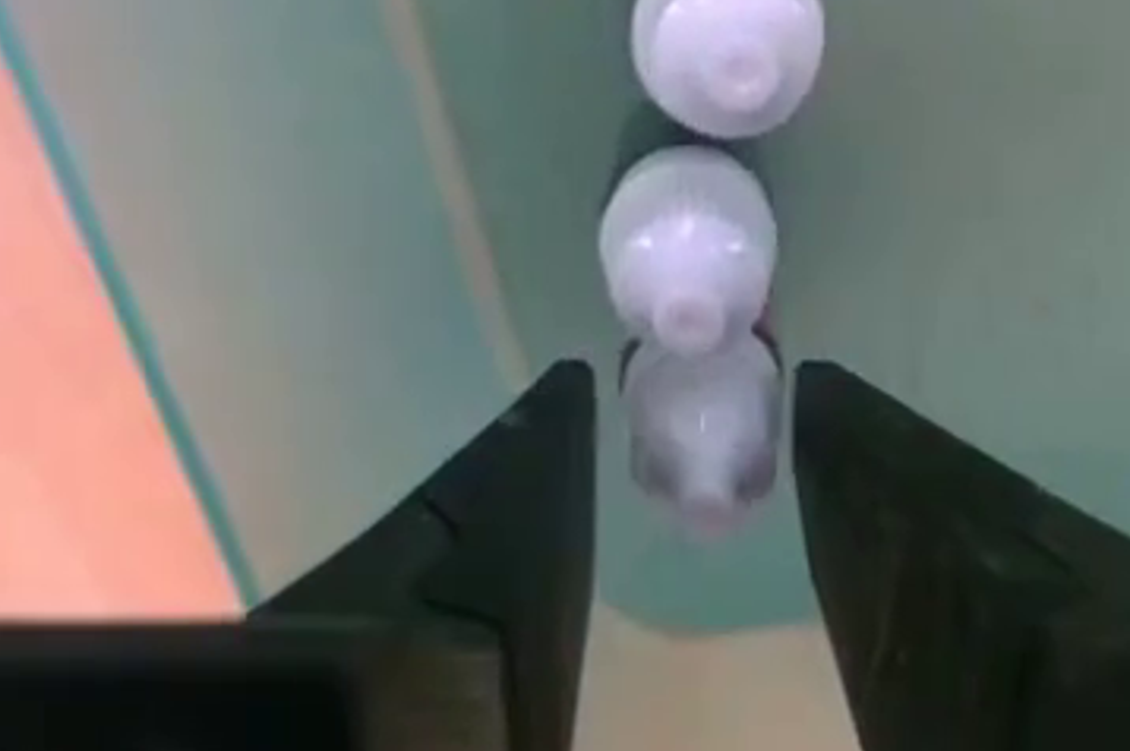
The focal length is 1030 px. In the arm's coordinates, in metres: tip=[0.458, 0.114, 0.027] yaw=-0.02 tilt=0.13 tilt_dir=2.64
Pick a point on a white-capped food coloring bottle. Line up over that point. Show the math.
White-capped food coloring bottle: pixel (695, 421)
Where the gripper would land: (693, 435)
Error right in the image ≈ 0.001 m
Error up in the image ≈ 0.004 m
Image right, in the arm's axes = (cos(yaw), sin(yaw)) = (cos(-0.02), sin(-0.02)) = (1.000, -0.020)
Image up, in the arm's axes = (-sin(yaw), cos(yaw)) = (0.020, 1.000)
Move = error right × image right + error up × image up = 0.001 × (1.000, -0.020) + 0.004 × (0.020, 1.000) = (0.001, 0.004) m
New position = tip + move = (0.458, 0.114) + (0.001, 0.004) = (0.459, 0.118) m
Length of the move = √(0.001² + 0.004²) = 0.004 m
Lined up already (within 0.02 m)? 0.004 < 0.02, so yes
